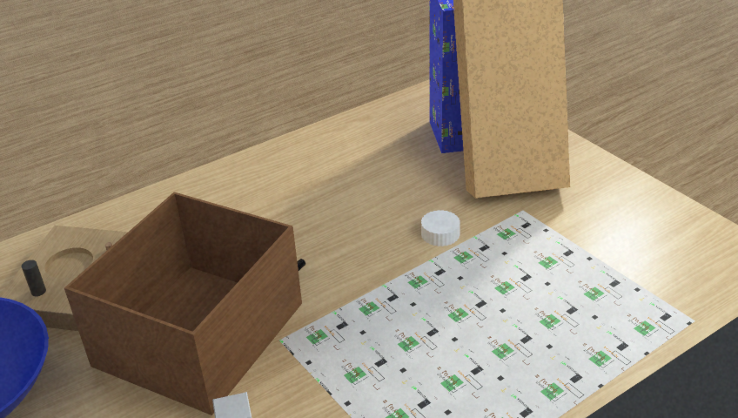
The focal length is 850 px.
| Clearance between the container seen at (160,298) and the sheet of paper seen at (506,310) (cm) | 0.5 |
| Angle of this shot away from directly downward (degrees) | 53 |
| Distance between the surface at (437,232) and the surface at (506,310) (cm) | 11.2 |
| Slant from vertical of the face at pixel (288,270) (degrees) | 0 |
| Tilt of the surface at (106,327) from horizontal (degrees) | 90 |
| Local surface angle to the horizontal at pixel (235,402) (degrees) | 0 |
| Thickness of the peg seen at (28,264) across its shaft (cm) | 1.3 |
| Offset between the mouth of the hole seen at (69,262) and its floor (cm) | 0.6 |
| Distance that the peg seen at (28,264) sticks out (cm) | 3.2 |
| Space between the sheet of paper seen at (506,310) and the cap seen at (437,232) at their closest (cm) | 0.5 |
